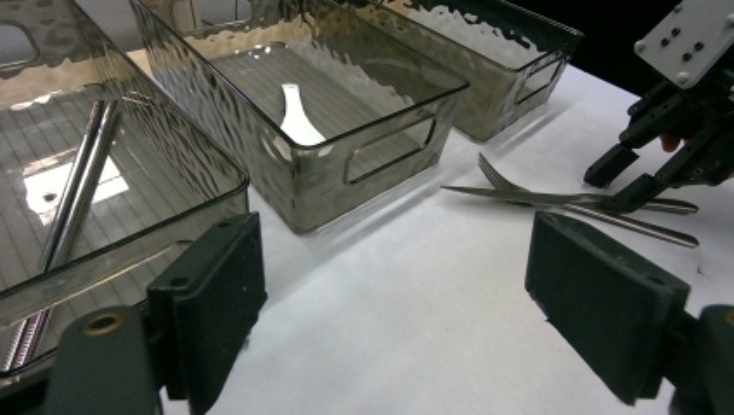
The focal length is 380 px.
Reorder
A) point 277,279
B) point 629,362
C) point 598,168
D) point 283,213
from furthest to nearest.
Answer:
point 598,168
point 283,213
point 277,279
point 629,362

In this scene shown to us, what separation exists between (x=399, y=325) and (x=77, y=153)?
265 millimetres

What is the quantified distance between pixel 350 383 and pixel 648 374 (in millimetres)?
156

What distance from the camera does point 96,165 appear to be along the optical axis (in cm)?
26.5

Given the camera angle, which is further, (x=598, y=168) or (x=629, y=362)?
(x=598, y=168)

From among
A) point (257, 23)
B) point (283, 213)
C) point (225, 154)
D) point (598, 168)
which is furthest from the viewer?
point (257, 23)

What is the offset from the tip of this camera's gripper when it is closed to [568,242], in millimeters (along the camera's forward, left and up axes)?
(-33, -34, 0)

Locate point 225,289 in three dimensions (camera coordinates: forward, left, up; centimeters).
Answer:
(7.7, 2.9, -1.7)

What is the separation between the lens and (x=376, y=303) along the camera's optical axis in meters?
0.230

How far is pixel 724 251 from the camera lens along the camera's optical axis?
302mm

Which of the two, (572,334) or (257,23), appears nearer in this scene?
(572,334)

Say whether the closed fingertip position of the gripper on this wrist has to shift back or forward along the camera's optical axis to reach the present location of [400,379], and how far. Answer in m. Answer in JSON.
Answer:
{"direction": "forward", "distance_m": 0.087}

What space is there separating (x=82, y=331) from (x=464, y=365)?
0.192 m

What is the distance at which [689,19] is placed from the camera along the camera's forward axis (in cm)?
23.5

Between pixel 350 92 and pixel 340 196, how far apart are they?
0.174 m

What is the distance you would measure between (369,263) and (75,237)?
0.182 meters

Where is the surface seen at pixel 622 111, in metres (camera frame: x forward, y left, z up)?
(0.444, -0.304, 0.115)

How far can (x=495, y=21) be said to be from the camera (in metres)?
0.443

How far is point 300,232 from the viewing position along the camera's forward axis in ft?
0.831

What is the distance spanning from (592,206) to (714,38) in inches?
5.36

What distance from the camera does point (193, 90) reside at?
11.47 inches

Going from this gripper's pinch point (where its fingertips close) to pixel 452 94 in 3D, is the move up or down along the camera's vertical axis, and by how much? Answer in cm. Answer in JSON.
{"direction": "up", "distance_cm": 8.8}

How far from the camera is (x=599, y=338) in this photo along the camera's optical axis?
7.3 cm

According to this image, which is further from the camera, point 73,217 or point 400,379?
point 73,217

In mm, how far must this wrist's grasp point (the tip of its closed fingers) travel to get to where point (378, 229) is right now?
156

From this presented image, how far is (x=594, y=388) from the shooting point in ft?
0.689

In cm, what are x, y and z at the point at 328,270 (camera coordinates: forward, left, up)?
(24.1, 2.5, -4.0)
